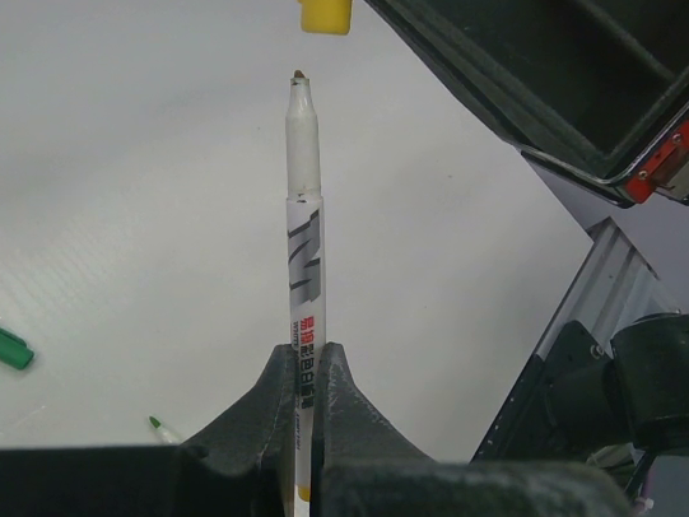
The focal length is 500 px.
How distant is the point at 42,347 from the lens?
0.254m

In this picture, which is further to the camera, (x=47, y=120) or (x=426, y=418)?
(x=426, y=418)

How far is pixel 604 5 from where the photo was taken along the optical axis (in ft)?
0.339

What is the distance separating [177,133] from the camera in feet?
1.166

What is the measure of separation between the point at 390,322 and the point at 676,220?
1.340ft

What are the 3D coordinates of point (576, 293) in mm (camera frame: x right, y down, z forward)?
(243, 37, 519)

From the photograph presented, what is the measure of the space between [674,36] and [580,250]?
0.503 meters

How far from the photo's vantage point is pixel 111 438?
252mm

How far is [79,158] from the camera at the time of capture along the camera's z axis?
12.19 inches

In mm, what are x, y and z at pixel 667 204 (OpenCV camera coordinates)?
(371, -62, 569)

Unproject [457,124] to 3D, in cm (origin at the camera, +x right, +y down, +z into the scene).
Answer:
(12.4, -14.7, 54.6)

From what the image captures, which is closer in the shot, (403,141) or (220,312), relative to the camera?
(220,312)

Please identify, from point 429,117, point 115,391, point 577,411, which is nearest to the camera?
point 115,391

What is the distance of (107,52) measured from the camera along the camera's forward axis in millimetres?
354

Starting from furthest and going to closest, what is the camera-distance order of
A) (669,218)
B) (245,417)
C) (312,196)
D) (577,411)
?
(669,218)
(577,411)
(312,196)
(245,417)

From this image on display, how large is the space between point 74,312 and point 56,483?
271 millimetres

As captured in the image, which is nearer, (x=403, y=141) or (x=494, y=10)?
(x=494, y=10)

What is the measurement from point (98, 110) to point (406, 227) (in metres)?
0.253

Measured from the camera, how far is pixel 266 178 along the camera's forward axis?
379 mm

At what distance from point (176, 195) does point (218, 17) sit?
0.190 m

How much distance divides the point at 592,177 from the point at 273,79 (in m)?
0.365

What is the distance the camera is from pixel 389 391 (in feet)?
1.152

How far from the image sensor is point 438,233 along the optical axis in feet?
1.483
